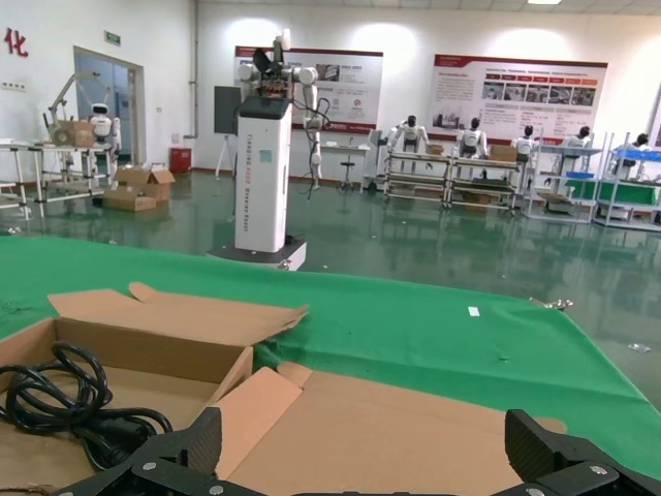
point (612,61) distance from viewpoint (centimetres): 588.6
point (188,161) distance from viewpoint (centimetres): 696.9
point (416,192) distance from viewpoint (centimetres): 629.8
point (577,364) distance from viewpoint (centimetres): 56.1
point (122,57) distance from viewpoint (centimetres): 563.1
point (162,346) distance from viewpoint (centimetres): 46.6
